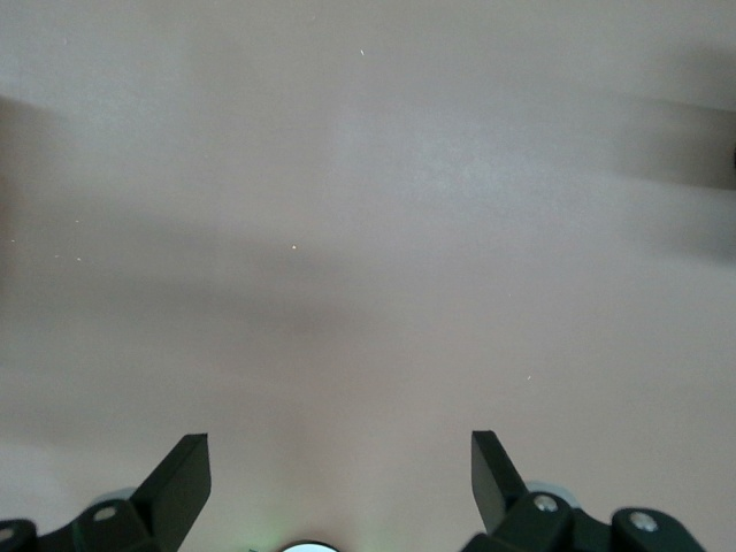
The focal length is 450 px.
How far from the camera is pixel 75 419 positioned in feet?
2.27

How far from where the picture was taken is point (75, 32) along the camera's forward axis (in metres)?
0.59

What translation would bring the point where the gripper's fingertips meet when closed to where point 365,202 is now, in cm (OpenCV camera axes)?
(0.3, -16.3, 45.4)

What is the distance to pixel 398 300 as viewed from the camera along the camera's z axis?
0.64 metres

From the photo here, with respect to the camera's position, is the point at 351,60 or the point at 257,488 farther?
the point at 257,488

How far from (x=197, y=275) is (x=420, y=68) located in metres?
0.42

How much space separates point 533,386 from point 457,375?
11.4 cm

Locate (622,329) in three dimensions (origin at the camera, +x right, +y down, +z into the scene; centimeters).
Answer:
(36.3, 7.4, 63.6)

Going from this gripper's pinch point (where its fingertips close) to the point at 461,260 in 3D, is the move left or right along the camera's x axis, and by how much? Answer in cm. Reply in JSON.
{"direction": "right", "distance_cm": 13.9}

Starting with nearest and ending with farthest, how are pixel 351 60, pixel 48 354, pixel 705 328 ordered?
pixel 351 60 < pixel 705 328 < pixel 48 354

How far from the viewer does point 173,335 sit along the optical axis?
661mm

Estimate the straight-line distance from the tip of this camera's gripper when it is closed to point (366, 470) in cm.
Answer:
58.0

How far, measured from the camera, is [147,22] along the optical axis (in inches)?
22.96

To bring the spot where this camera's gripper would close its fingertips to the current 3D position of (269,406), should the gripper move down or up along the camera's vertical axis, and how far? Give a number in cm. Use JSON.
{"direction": "down", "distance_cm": 13.6}

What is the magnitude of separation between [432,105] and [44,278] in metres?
0.61

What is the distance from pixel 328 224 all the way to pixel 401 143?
5.90 inches

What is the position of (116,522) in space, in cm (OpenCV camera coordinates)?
(-5.8, 5.6, 10.0)

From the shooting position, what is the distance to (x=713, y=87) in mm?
575

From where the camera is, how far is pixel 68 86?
23.65 inches

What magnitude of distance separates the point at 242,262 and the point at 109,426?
13.57 inches

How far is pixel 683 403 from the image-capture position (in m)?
0.65

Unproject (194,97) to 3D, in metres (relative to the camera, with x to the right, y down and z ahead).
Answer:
(-0.238, -0.245, 0.599)

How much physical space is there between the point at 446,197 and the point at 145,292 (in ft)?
1.50

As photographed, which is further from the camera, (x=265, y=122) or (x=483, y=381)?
(x=483, y=381)

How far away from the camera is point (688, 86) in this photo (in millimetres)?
576

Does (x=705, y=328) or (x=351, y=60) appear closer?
(x=351, y=60)

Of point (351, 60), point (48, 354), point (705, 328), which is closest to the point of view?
point (351, 60)
